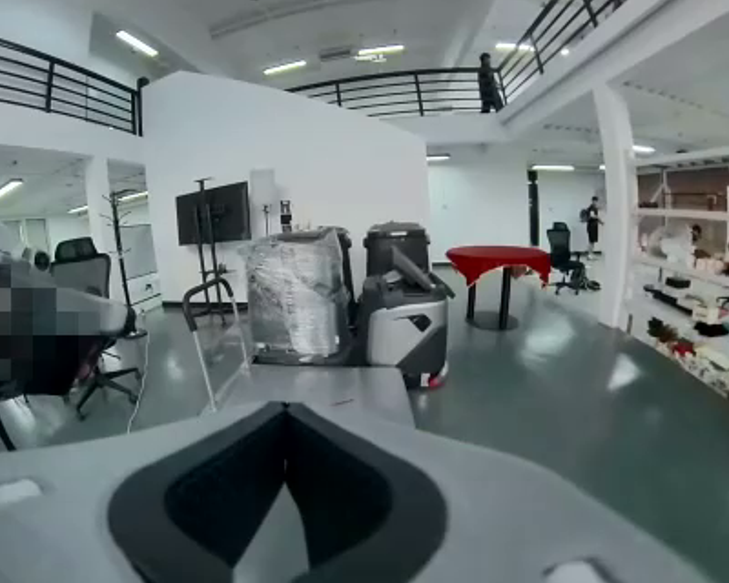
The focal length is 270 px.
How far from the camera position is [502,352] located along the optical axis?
2.385 m

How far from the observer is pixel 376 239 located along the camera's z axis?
2471 mm

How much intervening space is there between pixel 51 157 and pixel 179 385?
3.422 m

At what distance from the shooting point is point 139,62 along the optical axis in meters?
3.634

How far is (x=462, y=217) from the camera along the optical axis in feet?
19.128

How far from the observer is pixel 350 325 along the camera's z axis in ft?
9.063

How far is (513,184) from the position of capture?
222.80 inches

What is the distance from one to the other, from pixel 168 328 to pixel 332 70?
777.0cm

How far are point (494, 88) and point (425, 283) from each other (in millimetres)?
4738

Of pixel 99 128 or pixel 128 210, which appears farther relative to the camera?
pixel 128 210

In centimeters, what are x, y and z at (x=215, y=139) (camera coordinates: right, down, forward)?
(-187.6, -204.1, 295.2)

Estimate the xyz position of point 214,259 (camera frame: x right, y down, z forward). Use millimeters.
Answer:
(-1794, -374, 2966)

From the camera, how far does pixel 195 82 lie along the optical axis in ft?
8.947

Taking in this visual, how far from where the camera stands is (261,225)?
3.029m

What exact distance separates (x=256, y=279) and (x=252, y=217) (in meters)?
1.589

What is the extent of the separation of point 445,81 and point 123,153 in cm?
541.7

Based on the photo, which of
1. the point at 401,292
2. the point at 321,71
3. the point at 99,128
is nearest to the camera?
the point at 401,292

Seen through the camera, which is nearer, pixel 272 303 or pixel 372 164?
pixel 272 303

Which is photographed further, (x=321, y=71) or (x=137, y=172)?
(x=321, y=71)

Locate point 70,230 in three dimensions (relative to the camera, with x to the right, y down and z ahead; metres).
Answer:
(-8.475, -1.703, 5.005)

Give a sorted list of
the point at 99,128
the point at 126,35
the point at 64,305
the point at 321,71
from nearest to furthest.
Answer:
the point at 64,305
the point at 99,128
the point at 126,35
the point at 321,71

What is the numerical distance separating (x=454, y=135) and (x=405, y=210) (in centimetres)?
230.8

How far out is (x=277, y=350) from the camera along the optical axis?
1867mm
